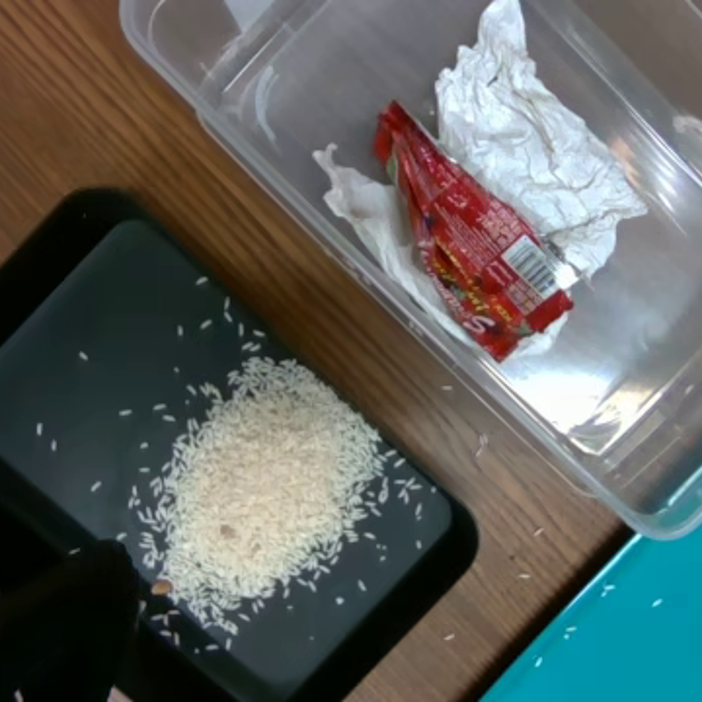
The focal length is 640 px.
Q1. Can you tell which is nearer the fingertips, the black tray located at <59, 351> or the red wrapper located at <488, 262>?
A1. The red wrapper.

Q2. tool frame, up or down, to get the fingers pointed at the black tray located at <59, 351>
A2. Down.

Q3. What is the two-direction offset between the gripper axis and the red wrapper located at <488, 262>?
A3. Right by 0.024 m, down by 0.026 m.

